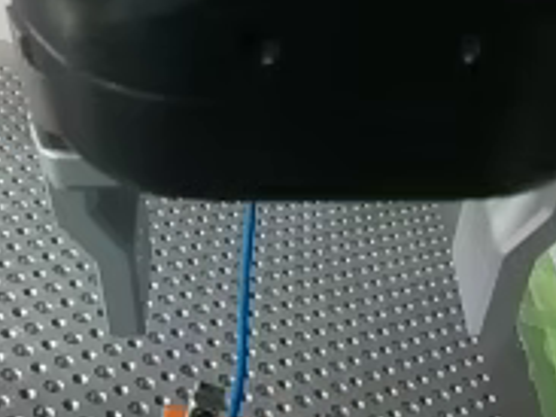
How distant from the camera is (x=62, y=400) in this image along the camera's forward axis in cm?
40.8

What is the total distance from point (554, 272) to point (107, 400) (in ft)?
1.347

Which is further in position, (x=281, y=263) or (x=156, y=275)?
(x=281, y=263)

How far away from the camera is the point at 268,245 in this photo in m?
0.607

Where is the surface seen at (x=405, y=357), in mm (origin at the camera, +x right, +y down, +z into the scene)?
(74, 86, 533)

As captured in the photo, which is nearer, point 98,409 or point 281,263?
point 98,409

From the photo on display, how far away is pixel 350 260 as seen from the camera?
0.625m

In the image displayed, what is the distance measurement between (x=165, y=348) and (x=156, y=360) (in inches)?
0.49

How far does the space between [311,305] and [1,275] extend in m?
0.182

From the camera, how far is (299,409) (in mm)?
457

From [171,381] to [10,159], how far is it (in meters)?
0.235

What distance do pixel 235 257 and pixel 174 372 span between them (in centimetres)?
14.0

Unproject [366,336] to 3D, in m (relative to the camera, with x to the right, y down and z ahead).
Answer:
(0.052, 0.075, 0.544)

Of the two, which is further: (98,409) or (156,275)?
(156,275)

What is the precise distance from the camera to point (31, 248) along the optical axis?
517 mm

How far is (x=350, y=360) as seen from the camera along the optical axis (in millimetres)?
515

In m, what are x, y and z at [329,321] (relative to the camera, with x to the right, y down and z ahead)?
(0.031, 0.066, 0.542)

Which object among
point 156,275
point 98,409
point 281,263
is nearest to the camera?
point 98,409

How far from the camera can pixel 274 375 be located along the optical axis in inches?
18.77

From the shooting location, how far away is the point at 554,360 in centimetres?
58.4

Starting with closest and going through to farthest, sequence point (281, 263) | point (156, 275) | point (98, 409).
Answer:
point (98, 409) < point (156, 275) < point (281, 263)

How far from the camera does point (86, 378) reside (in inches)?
16.88

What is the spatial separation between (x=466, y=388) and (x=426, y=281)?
0.118m
